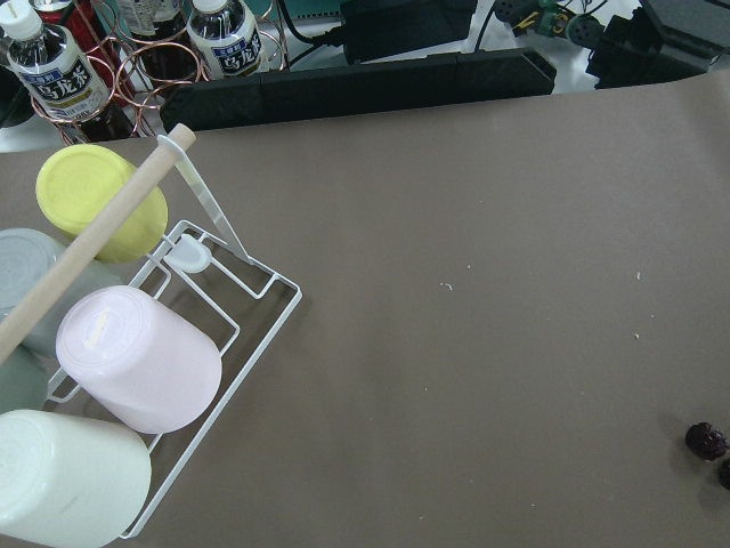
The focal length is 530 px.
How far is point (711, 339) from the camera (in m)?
0.438
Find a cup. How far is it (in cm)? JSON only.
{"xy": [135, 354], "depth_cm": 28.0}
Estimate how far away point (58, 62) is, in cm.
46.6
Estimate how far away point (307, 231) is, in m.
0.482
